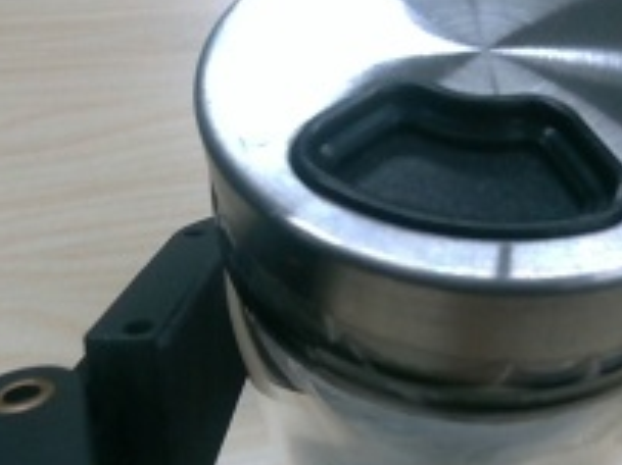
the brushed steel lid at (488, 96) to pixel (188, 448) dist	52 millimeters
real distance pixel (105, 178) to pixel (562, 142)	287 millimeters
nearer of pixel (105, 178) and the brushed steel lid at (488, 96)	the brushed steel lid at (488, 96)
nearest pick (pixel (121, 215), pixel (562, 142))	pixel (562, 142)
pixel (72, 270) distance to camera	292 millimeters
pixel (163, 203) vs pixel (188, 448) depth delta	236 millimeters
